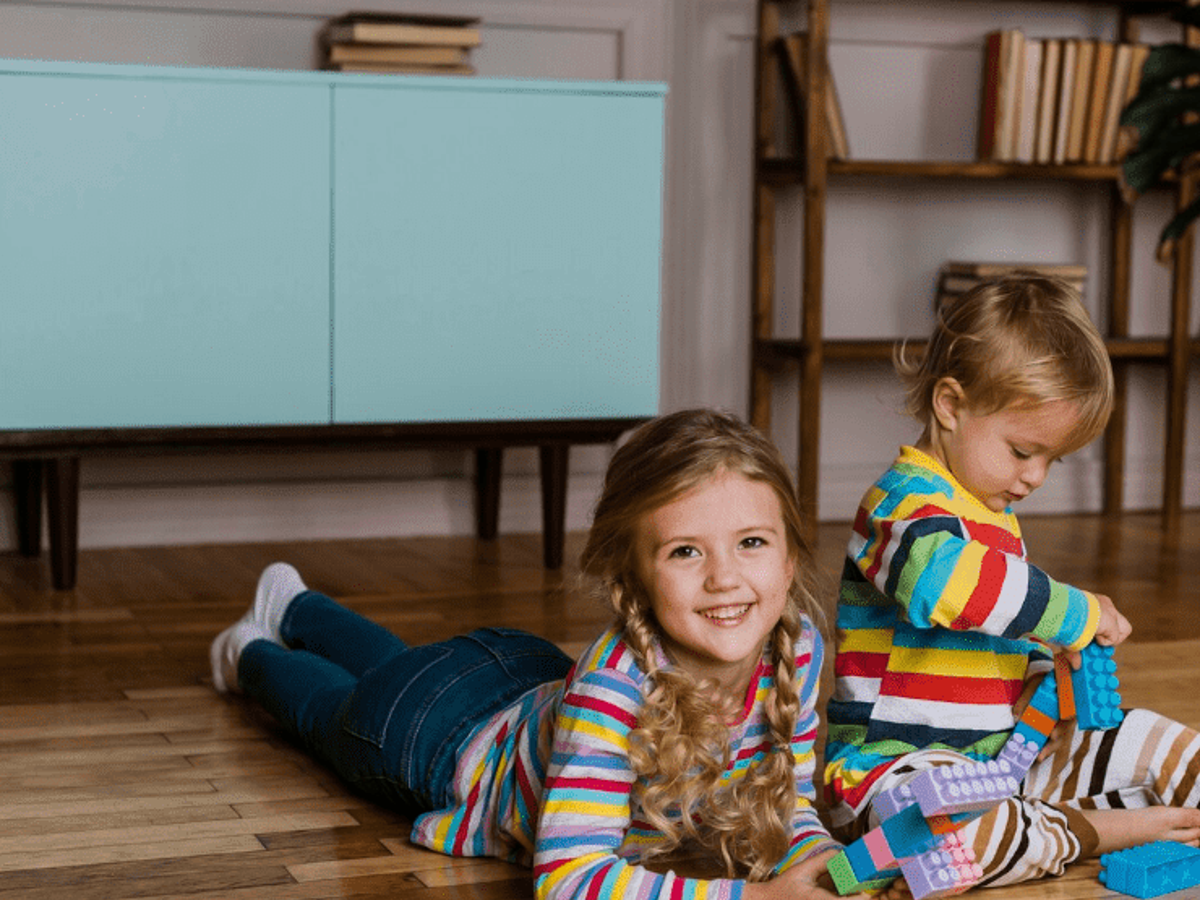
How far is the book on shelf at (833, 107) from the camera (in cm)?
389.1
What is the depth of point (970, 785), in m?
1.394
